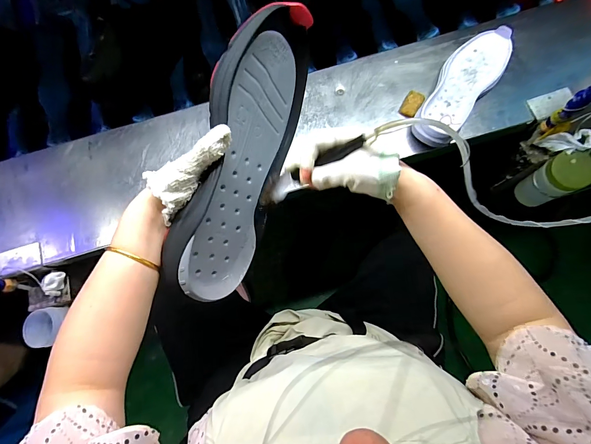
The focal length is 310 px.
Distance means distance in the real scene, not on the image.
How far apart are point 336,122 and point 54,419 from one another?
22.46 inches

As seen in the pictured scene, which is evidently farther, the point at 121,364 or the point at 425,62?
the point at 425,62

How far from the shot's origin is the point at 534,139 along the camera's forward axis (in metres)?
0.604

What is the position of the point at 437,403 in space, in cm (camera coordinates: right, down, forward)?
(11.1, 14.2, 24.0)

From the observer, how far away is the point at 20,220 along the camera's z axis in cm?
59.2

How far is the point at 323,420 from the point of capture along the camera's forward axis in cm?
24.7

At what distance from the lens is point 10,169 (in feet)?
1.988

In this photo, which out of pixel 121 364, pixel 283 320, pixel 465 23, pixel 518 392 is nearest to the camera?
pixel 518 392

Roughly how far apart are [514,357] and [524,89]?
1.812 feet

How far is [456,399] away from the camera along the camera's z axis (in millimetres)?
247

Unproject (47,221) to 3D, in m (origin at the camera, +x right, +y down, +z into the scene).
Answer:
(-0.476, -0.001, 0.588)

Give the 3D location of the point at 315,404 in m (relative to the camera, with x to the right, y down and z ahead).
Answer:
(0.017, 0.157, 0.264)

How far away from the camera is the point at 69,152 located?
0.613m

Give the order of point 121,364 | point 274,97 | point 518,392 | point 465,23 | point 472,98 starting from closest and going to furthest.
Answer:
point 518,392
point 121,364
point 274,97
point 472,98
point 465,23

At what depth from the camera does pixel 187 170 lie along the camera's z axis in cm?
32.9

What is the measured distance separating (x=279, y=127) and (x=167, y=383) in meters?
0.468

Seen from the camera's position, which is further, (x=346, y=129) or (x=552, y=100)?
(x=552, y=100)

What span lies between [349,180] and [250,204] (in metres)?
0.147

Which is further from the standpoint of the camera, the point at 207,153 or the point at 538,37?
the point at 538,37

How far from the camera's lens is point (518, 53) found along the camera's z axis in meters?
0.595

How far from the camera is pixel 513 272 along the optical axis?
30.5 cm

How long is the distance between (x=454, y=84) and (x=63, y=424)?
2.426 feet

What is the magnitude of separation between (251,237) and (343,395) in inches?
8.72
